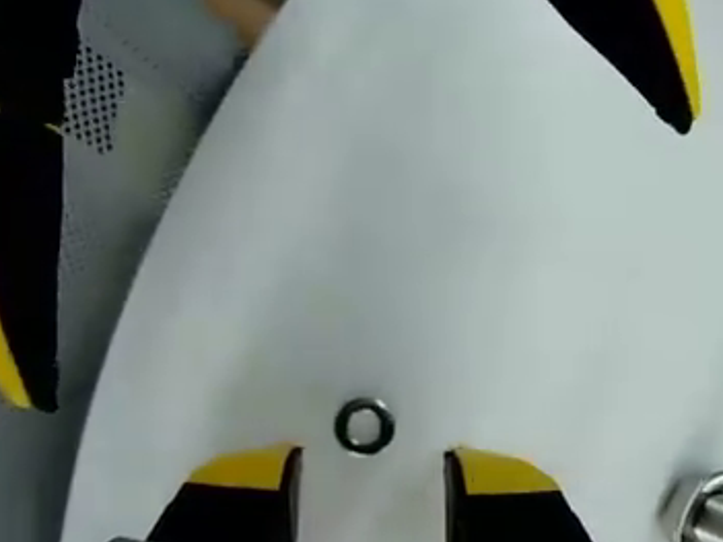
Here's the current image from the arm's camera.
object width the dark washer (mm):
20
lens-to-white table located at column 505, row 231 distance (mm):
149
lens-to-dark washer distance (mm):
138
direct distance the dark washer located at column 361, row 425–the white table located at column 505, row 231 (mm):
83
